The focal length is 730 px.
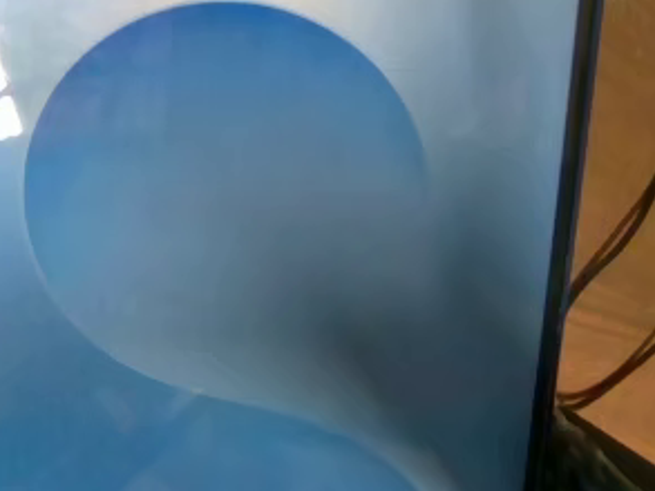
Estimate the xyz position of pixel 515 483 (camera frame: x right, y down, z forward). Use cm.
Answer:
(2.2, 2.9, 9.4)

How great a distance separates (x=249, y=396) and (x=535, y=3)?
0.171 feet

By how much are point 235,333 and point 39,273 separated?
0.02m

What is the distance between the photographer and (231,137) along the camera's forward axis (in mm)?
73

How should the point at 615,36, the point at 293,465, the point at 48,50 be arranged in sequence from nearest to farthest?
the point at 48,50
the point at 293,465
the point at 615,36

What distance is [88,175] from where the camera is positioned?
2.90 inches

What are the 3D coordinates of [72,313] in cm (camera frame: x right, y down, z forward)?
(-2.9, 0.8, 7.9)

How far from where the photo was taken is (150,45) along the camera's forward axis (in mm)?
69

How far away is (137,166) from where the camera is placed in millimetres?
74

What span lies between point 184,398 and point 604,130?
0.38 meters

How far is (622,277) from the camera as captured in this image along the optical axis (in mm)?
465

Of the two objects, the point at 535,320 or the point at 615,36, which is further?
the point at 615,36

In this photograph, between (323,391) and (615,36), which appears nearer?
(323,391)

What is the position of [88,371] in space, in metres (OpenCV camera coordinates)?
(-0.028, 0.015, 0.082)

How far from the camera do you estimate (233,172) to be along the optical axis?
7.5 centimetres

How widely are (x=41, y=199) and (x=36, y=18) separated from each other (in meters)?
0.02

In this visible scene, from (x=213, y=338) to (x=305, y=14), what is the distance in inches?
1.45

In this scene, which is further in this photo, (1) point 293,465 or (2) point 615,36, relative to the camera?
(2) point 615,36

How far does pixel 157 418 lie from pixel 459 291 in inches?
1.48

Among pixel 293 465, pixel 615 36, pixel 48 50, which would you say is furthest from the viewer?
pixel 615 36

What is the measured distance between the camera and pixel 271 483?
0.295 ft

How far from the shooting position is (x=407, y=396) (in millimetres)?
87

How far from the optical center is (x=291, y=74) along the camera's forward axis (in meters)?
0.07
